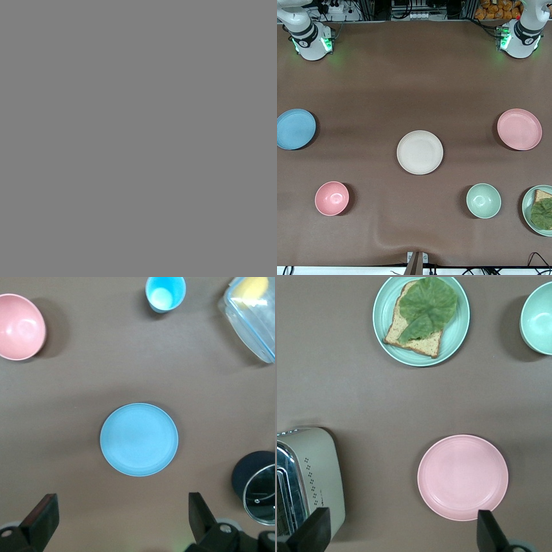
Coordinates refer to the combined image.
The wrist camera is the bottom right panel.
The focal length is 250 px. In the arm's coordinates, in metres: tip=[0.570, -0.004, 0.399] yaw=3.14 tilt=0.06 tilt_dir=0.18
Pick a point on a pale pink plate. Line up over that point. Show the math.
Pale pink plate: at (462, 476)
Where the gripper would land: (426, 438)
Gap right in the picture ≈ 0.081 m
Gap up in the picture ≈ -0.088 m
Picture right, in the arm's axes = (cos(yaw), sin(yaw)) = (cos(3.14), sin(3.14)) = (-1.000, 0.002)
Picture up, in the arm's axes = (-sin(yaw), cos(yaw)) = (-0.002, -1.000)
Move = gap right × picture right + gap up × picture up = 0.081 × (-1.000, 0.002) + (-0.088) × (-0.002, -1.000) = (-0.081, 0.088) m
New position = tip + move = (0.570, -0.004) + (-0.081, 0.088) = (0.489, 0.084) m
Distance to move = √((-0.081)² + 0.088²) = 0.120 m
Lined up before moving (within 0.02 m)? 0.120 ≥ 0.02, so no
